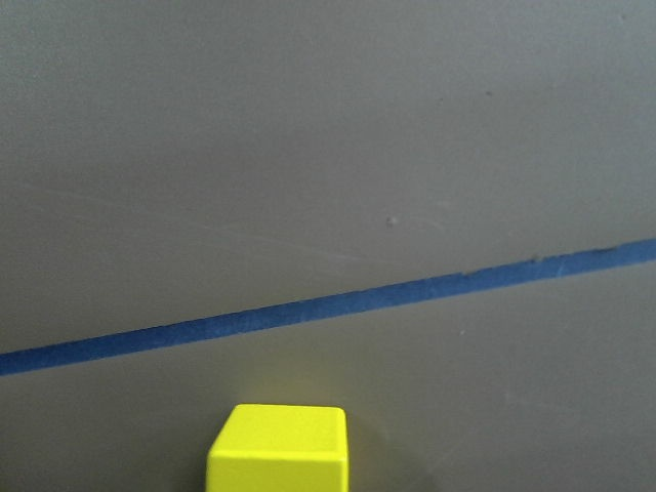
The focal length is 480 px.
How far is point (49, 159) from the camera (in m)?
0.210
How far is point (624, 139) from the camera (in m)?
0.208
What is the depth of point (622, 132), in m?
0.208
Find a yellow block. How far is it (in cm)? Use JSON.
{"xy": [272, 448], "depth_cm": 16.8}
